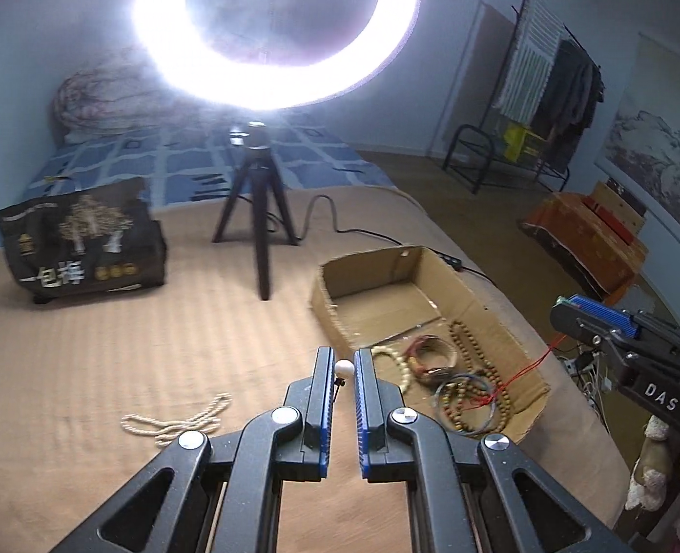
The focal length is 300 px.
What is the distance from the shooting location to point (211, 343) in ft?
0.967

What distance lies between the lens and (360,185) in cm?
66.4

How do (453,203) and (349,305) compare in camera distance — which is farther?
(453,203)

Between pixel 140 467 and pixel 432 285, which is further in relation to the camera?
pixel 432 285

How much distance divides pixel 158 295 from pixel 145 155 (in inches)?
20.75

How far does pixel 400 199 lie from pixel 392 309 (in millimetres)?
346

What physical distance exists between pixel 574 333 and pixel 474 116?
2398 millimetres

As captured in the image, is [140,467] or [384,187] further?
[384,187]

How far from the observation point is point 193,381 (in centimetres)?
25.8

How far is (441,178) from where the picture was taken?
177.2 centimetres

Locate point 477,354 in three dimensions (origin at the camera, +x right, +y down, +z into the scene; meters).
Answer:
(0.169, 0.096, 0.333)

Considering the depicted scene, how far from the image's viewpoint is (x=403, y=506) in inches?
8.14

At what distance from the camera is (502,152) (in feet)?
5.731

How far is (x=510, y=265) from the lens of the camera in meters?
1.194

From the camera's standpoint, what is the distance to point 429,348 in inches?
13.36

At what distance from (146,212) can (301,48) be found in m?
0.230

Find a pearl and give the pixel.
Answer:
[343,366]

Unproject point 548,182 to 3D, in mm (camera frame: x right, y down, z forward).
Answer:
(2262, -1025, 2588)
